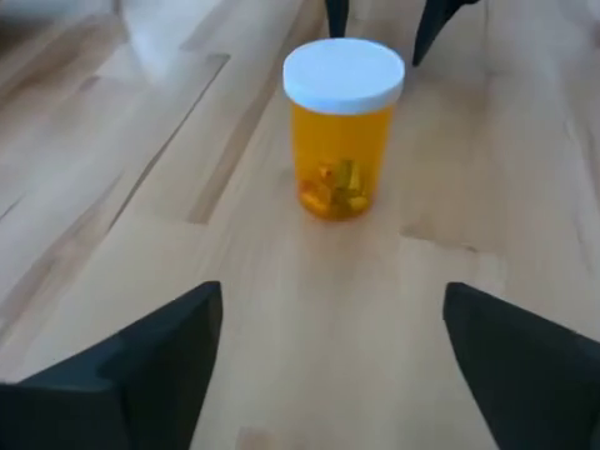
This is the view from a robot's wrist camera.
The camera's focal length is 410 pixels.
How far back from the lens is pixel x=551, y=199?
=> 0.196 m.
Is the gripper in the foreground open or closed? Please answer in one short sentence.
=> The gripper is open.
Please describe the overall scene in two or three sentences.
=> An orange, translucent container with a white lid stands upright on a light wooden surface, with some small items visible inside it. Two dark gripper fingers extend into the view from the lower corners. Two further dark, pointed shapes are visible behind the container at the top of the image.
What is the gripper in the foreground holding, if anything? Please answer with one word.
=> Nothing
